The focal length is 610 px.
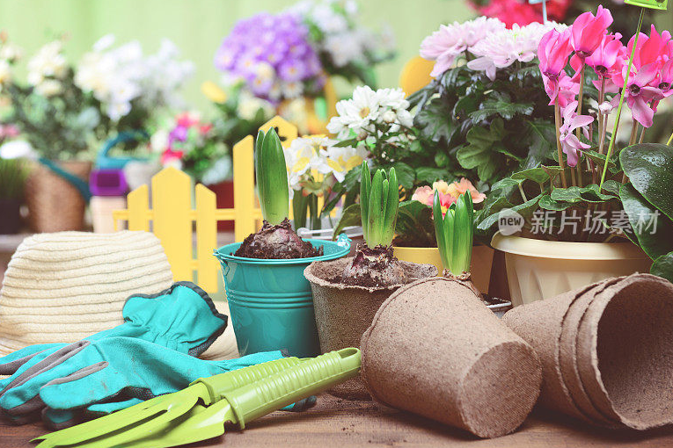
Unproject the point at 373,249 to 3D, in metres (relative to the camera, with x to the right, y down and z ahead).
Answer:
(0.05, 0.03, 0.74)

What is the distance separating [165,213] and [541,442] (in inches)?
38.9

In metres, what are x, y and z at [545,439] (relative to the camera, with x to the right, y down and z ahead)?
(0.20, 0.21, 0.58)

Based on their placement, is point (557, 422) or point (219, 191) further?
point (219, 191)

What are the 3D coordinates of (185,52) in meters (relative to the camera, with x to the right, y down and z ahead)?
(-0.65, -0.74, 2.60)

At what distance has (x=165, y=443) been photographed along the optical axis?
1.87 ft

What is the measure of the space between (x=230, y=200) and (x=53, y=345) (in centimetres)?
104

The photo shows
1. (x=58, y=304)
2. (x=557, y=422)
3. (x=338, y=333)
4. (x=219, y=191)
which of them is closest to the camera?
(x=557, y=422)

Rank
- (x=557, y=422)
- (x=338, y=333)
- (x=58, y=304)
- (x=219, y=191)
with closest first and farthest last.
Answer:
(x=557, y=422) < (x=338, y=333) < (x=58, y=304) < (x=219, y=191)

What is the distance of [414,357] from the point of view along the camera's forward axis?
0.60m

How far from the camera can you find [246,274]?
2.62 feet

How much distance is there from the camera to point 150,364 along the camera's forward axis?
0.70m

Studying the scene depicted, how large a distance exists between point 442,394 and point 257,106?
1.47 metres

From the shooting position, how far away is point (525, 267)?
775mm

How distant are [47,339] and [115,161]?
1069mm

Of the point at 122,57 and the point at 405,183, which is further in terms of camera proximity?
the point at 122,57

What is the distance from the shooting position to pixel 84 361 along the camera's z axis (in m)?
0.68

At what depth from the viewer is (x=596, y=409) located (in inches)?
22.4

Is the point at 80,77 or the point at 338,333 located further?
the point at 80,77

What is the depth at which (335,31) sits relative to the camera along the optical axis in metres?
1.95

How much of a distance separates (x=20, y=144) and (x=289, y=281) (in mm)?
1455

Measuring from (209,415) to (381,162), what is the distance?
0.53 meters

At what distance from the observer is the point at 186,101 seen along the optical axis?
267cm
